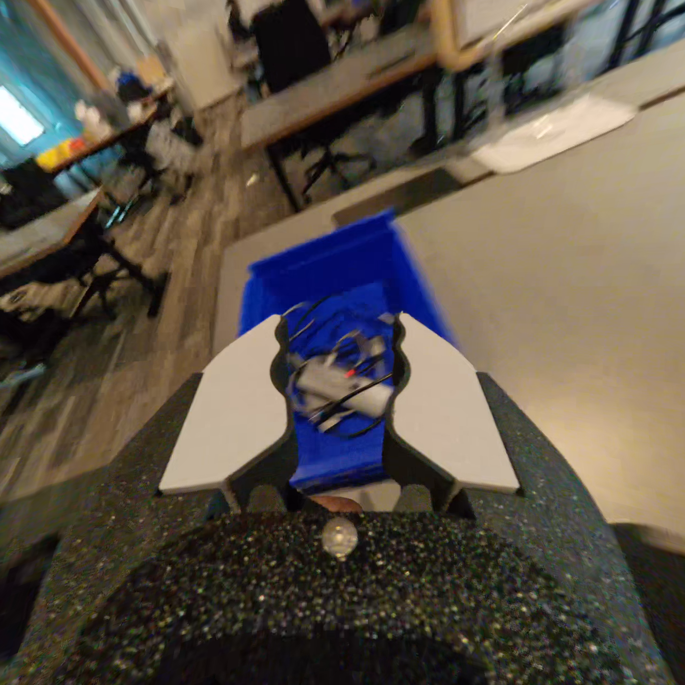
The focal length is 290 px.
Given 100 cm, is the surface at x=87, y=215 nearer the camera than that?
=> no
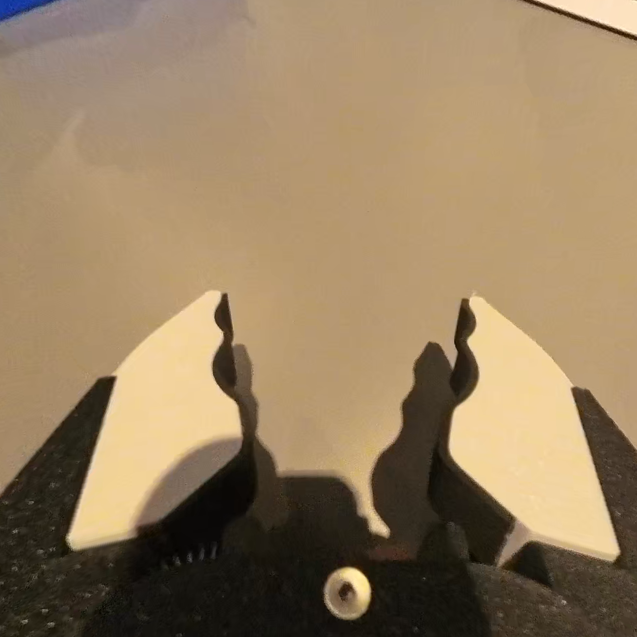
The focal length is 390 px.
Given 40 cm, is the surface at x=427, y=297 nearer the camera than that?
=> yes
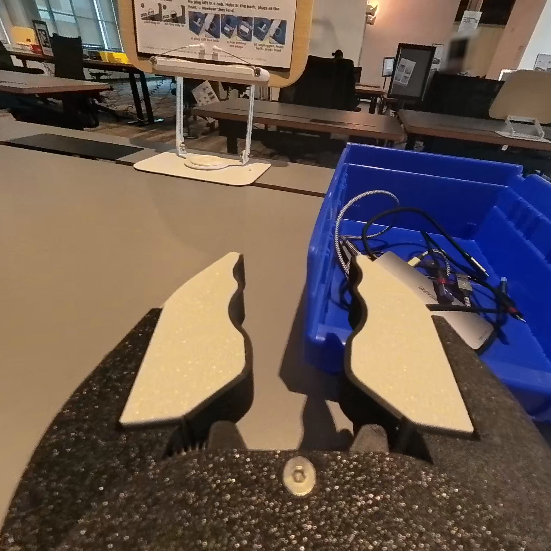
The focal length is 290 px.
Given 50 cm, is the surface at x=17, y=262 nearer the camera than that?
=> yes
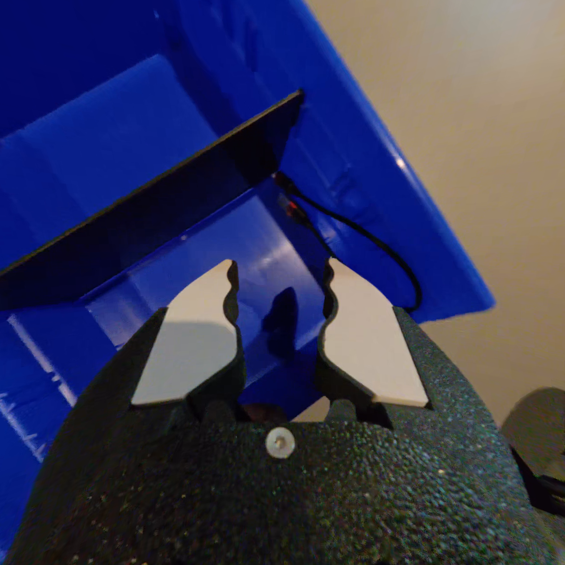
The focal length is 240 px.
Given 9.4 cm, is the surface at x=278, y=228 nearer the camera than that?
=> no
